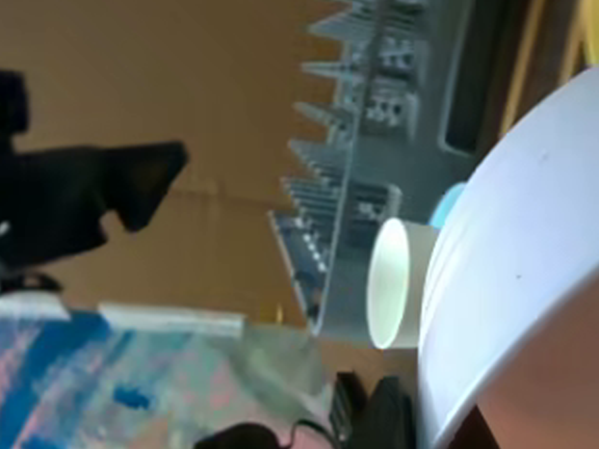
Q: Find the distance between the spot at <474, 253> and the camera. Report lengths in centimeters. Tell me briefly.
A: Somewhere near 8.4 cm.
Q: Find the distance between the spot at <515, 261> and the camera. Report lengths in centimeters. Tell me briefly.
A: Somewhere near 7.4 cm.
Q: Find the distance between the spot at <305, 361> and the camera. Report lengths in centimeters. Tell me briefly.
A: Somewhere near 120.3 cm.
